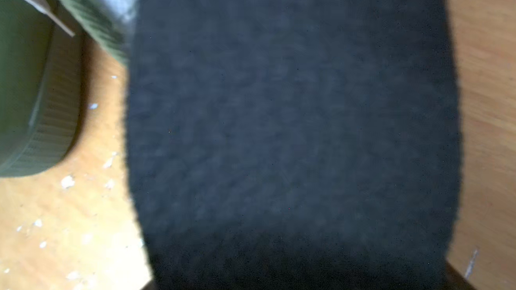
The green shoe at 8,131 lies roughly 181 mm from the fingertips.
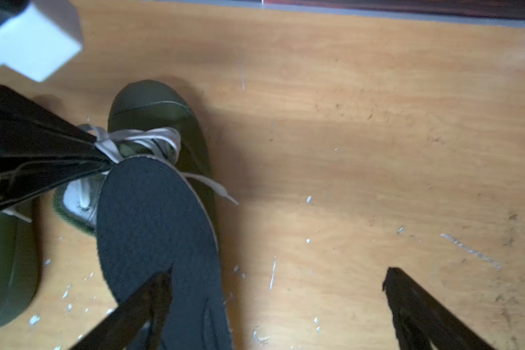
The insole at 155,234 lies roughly 114 mm from the fingertips.
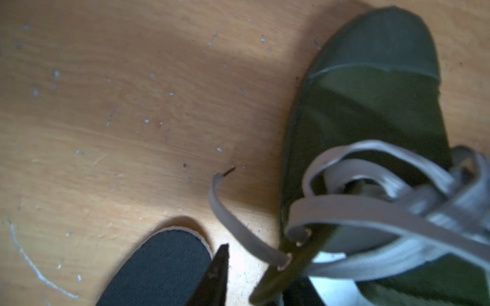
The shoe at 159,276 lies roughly 80 mm from the fingertips.
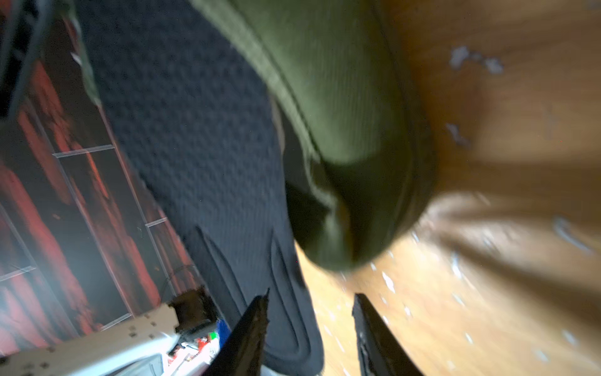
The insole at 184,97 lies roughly 90 mm from the fingertips.
